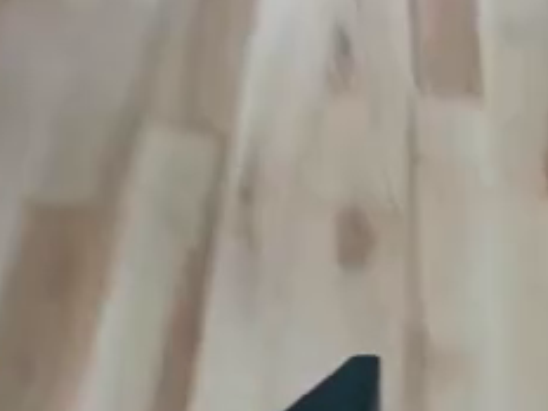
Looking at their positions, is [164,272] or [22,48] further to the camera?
[22,48]

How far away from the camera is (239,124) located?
40.8 cm

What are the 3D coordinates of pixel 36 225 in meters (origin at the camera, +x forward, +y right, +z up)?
(0.373, -0.105, -0.010)

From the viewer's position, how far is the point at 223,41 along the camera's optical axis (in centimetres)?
44.2

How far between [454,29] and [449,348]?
8.17 inches

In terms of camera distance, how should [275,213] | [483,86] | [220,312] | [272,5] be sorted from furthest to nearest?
1. [272,5]
2. [483,86]
3. [275,213]
4. [220,312]

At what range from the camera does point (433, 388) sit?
0.325 meters

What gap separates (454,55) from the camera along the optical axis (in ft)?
1.445

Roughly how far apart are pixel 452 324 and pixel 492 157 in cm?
10.4

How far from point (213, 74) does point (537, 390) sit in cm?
23.6

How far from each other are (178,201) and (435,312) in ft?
0.437

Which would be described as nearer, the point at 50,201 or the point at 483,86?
the point at 50,201

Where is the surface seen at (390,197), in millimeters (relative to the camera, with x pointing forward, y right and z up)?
(383, 59, 4)

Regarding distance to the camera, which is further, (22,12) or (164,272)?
(22,12)

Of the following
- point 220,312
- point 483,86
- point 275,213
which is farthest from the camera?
point 483,86

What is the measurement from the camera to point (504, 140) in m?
0.405

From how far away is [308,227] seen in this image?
0.372 meters

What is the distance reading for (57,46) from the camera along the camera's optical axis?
0.437m

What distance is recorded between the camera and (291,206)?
37.9 centimetres

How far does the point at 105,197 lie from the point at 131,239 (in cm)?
2.7

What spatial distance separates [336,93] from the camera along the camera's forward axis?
0.422 m

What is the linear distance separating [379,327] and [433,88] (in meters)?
0.152

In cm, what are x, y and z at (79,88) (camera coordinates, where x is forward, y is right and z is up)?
(42.0, -9.6, 5.9)
